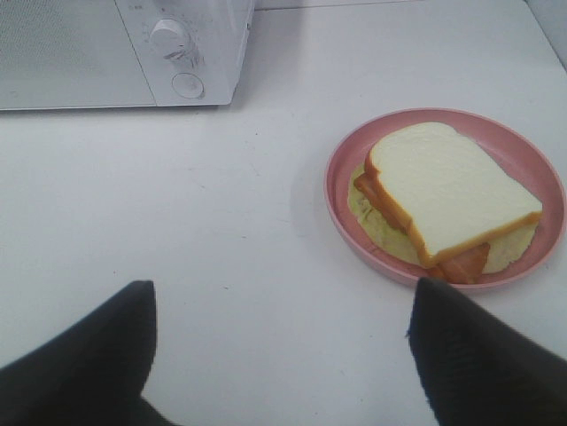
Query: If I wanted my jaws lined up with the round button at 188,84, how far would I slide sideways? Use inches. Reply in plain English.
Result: The lateral offset of the round button at 188,84 from the gripper fingertips is 4.0 in to the left.
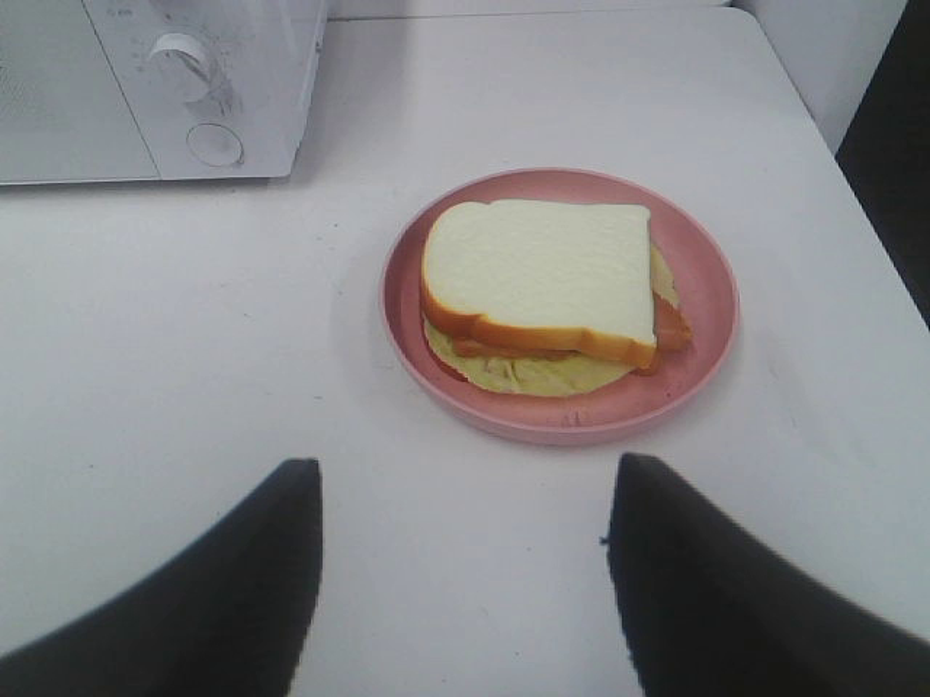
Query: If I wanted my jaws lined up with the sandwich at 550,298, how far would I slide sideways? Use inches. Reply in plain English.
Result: The lateral offset of the sandwich at 550,298 from the gripper fingertips is 2.0 in to the right.
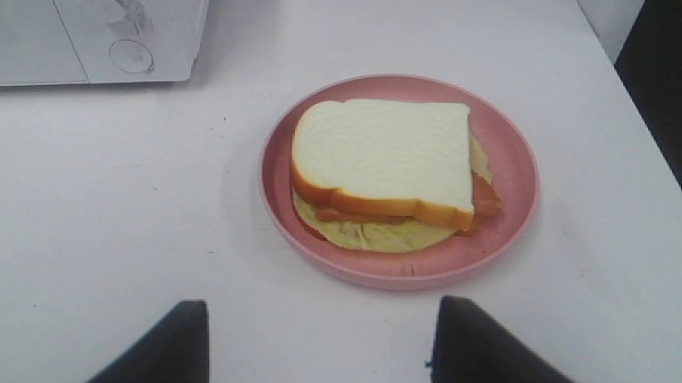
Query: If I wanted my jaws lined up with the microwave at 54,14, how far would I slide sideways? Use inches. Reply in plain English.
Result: The lateral offset of the microwave at 54,14 from the gripper fingertips is 8.2 in to the left.
